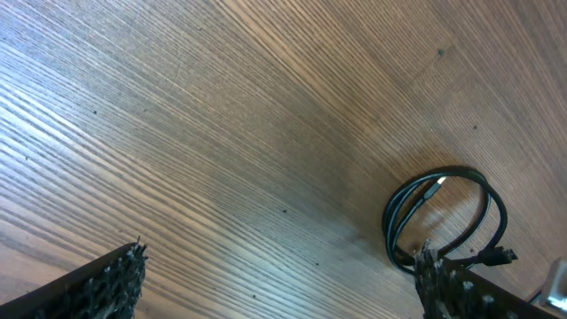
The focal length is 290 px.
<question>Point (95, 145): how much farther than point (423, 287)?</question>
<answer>Point (95, 145) sits 10.9 cm further back.</answer>
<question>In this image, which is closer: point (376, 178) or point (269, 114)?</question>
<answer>Point (269, 114) is the nearer one.</answer>
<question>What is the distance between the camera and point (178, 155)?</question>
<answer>Somewhere near 21.7 cm.</answer>
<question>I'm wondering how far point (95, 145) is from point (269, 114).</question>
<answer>About 12.6 cm, straight-line.</answer>
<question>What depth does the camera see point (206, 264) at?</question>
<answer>Maybe 26.8 cm.</answer>
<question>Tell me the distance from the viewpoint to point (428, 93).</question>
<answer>The depth is 23.4 cm.</answer>
